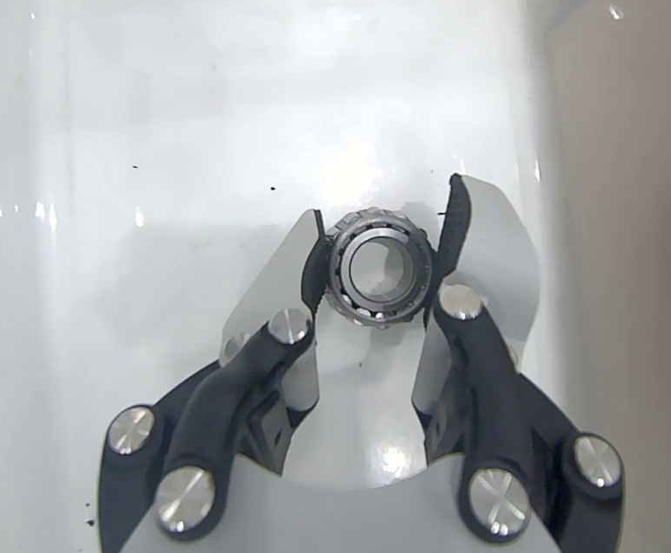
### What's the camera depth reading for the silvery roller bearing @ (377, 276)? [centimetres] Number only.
13.2

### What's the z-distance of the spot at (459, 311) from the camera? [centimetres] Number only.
8.4

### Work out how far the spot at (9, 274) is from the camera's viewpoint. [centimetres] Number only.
13.8

